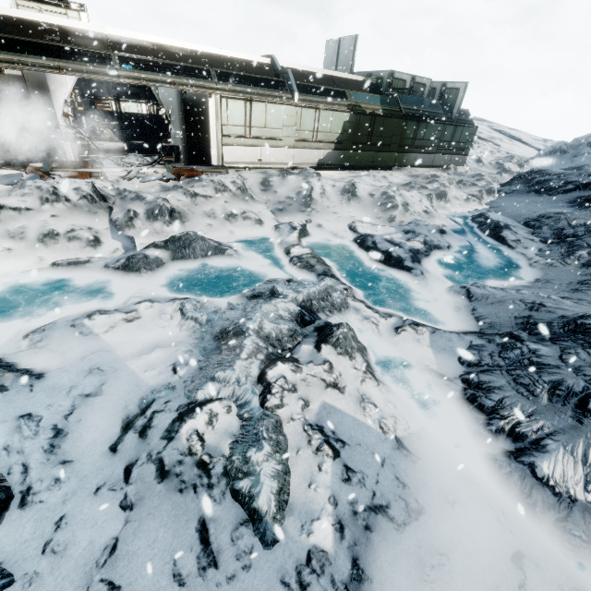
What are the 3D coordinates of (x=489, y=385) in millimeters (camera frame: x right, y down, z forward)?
(3137, 1453, 4770)

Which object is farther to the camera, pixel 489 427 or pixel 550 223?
pixel 550 223

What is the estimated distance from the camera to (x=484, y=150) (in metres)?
31.0

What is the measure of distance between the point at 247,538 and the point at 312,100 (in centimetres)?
1668

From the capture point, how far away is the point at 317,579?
2633 millimetres

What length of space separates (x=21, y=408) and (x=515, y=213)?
19373 millimetres

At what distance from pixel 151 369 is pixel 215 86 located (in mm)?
12547

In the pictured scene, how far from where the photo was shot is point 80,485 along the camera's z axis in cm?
315

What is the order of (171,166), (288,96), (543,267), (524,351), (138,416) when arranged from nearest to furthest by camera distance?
(138,416) < (524,351) < (543,267) < (171,166) < (288,96)

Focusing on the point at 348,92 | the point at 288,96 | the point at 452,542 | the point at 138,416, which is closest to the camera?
the point at 452,542

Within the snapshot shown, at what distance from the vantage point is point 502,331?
19.9ft

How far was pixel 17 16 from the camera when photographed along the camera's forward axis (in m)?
10.5

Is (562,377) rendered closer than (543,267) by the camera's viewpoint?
Yes

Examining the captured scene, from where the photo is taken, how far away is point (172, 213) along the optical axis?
8.95m

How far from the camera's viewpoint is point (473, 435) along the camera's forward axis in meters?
4.33

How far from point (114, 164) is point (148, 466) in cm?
1207

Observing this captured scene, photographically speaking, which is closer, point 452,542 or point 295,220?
point 452,542

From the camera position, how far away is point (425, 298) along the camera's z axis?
7.59 meters

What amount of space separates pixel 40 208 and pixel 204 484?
337 inches

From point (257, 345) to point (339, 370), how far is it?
1.36 m

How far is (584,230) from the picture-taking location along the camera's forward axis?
36.2ft

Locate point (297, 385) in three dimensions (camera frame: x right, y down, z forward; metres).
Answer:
(0.03, 1.29, 4.25)

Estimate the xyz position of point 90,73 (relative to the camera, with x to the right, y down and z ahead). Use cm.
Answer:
(-712, -770, 1024)
